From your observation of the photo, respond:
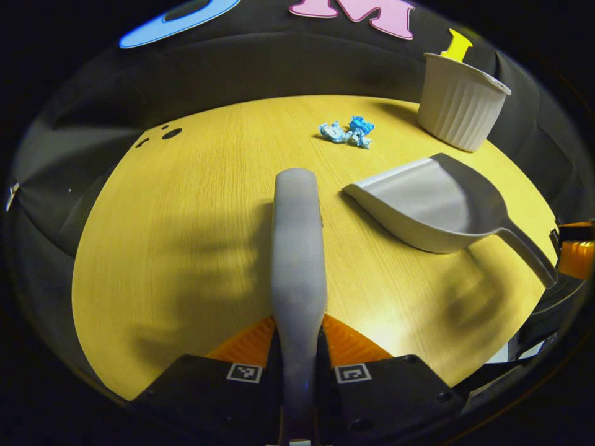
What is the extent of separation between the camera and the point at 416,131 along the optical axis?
353mm

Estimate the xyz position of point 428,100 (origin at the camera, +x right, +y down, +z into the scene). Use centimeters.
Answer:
(30.2, -32.6, 29.8)

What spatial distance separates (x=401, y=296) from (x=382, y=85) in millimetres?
675

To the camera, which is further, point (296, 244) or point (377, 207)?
point (377, 207)

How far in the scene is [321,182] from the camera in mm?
243

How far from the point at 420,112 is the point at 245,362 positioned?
595 mm

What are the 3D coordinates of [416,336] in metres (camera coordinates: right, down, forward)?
(0.107, 0.116, 0.128)

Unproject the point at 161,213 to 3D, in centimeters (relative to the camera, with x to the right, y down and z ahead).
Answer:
(-18.1, -1.5, 22.0)

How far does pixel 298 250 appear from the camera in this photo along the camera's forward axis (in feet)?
0.406

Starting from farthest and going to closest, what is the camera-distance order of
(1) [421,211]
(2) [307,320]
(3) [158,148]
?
(3) [158,148]
(1) [421,211]
(2) [307,320]

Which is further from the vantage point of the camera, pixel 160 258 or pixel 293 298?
pixel 160 258

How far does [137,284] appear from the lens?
6.25 inches

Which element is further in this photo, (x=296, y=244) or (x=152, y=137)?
(x=152, y=137)

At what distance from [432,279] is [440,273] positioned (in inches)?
0.56

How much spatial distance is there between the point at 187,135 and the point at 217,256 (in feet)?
1.127

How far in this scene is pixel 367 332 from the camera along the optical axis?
0.136 m

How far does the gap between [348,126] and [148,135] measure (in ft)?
1.749

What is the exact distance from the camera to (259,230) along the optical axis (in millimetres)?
202

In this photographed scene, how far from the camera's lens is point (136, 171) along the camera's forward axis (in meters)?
0.287

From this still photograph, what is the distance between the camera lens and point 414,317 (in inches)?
5.48

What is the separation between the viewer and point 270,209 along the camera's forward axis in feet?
0.717

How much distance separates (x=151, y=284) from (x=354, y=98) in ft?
2.219

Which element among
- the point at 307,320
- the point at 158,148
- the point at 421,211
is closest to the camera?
the point at 307,320
